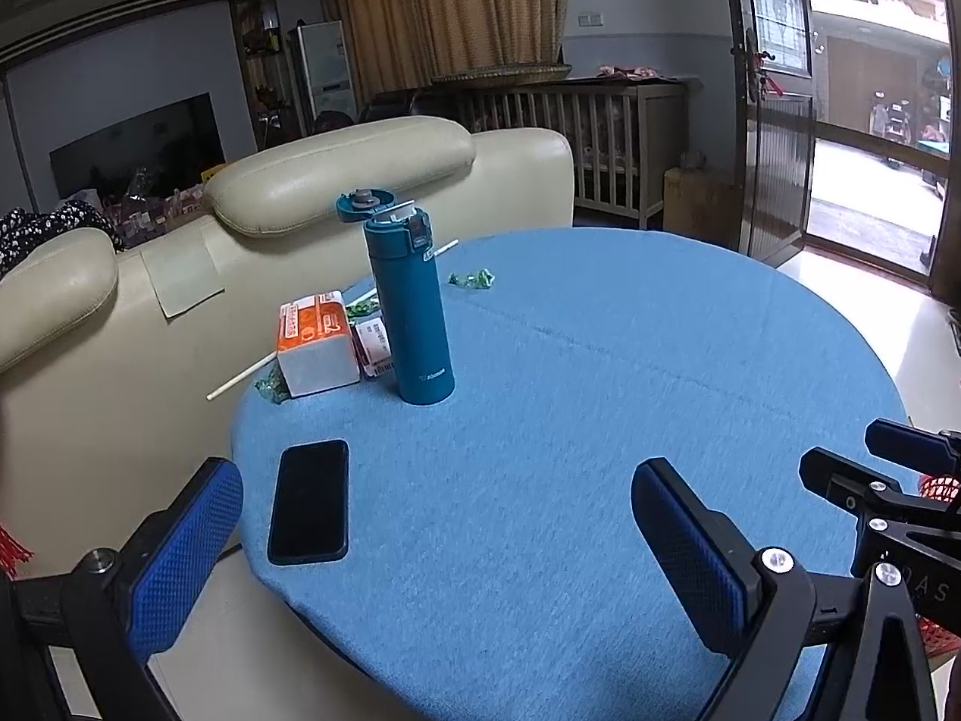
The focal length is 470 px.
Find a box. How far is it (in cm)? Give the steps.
Pixel: (314, 346)
Edges: (277, 352), (351, 335)
Apparent size = sqrt((351 - 277)^2 + (352 - 335)^2) = 76 px
True size: about 8.9 cm
Depth = focal length * true size / apparent size = 470 * 8.9 / 76 = 55.0 cm
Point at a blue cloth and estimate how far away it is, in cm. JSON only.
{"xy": [499, 590], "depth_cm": 30.4}
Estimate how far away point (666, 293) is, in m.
0.636
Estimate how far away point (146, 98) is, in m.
3.267
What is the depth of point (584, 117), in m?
2.056
